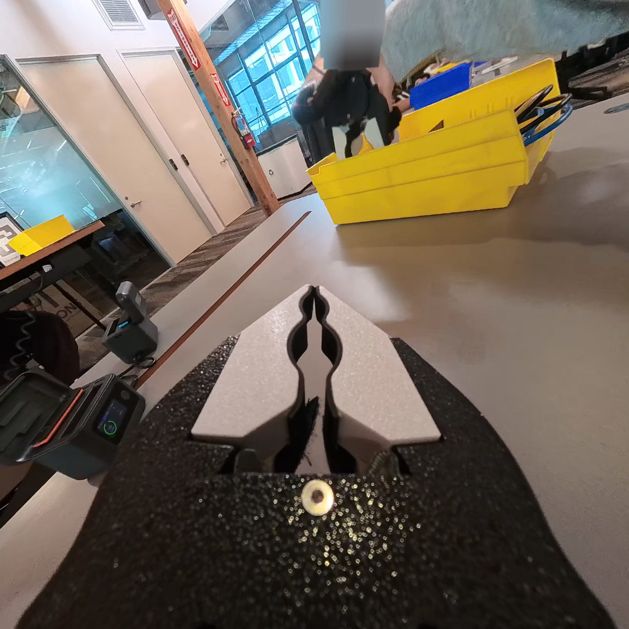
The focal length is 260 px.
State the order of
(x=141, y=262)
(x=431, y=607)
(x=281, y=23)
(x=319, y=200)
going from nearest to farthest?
1. (x=431, y=607)
2. (x=319, y=200)
3. (x=141, y=262)
4. (x=281, y=23)

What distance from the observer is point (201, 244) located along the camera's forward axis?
4.277 m

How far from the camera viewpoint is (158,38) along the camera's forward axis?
3688 millimetres

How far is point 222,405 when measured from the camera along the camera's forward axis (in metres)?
0.071

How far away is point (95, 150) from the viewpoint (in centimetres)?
314.4

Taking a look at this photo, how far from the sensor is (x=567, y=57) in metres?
1.952

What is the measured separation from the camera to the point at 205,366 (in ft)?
0.272

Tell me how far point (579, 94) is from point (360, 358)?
3.612 metres

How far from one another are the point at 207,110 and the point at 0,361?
485.1cm

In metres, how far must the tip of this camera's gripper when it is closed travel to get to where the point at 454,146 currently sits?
0.264

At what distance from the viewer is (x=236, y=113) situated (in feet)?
10.252

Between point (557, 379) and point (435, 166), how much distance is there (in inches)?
10.56

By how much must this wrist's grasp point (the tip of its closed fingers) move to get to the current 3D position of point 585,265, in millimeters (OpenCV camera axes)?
(207, -22, 49)

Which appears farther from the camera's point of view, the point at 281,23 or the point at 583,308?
the point at 281,23

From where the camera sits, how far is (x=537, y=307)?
0.622 ft

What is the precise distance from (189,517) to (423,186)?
0.391 m

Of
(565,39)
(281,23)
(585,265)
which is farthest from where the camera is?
(281,23)

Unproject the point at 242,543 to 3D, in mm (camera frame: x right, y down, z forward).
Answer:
(-12, 38, 44)

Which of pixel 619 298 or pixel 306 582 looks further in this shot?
pixel 619 298

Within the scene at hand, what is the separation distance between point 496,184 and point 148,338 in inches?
18.82

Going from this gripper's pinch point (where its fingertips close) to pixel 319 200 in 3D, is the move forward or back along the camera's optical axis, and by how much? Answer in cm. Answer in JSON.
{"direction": "forward", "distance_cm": 53.0}

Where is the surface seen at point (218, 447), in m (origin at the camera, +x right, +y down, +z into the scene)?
(-0.023, 0.031, 0.062)

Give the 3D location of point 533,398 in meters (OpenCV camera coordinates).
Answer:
(0.122, 0.047, 0.147)

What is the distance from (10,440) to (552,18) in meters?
0.570

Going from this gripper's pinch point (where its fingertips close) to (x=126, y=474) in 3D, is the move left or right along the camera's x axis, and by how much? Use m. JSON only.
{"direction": "left", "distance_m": 0.040}

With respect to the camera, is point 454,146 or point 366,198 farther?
point 366,198

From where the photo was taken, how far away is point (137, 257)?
3553 mm
